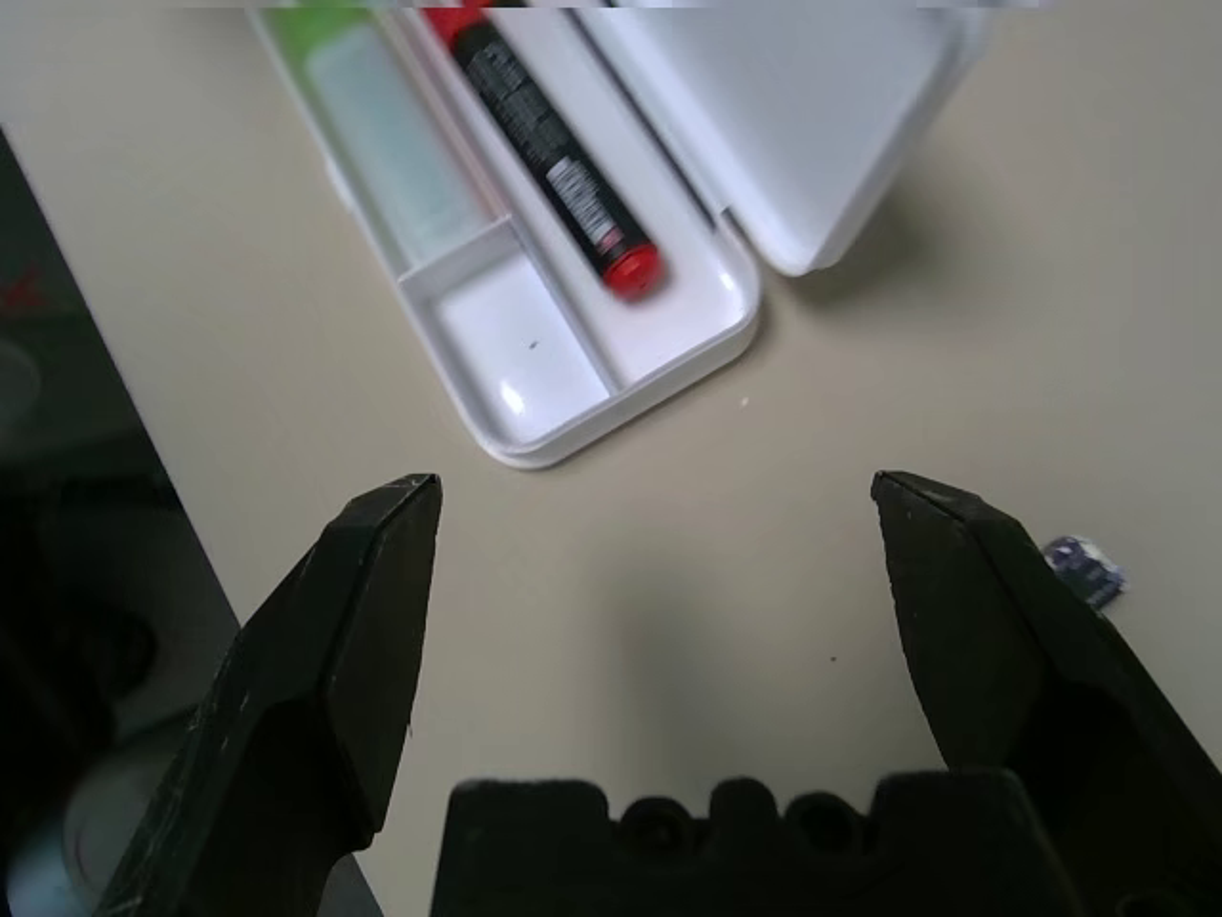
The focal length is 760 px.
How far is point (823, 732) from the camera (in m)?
0.184
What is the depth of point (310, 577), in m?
0.091
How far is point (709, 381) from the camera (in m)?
0.206
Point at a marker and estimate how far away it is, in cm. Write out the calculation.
Position in the image: (583, 199)
Endpoints: (522, 162), (569, 128)
Size in pixels = √((569 - 522)² + (162 - 128)²) = 58 px
Actual size ≈ 1.6 cm
Distance from the camera = focal length × actual size / size in pixels = 760 × 1.6 / 58 = 21.0 cm
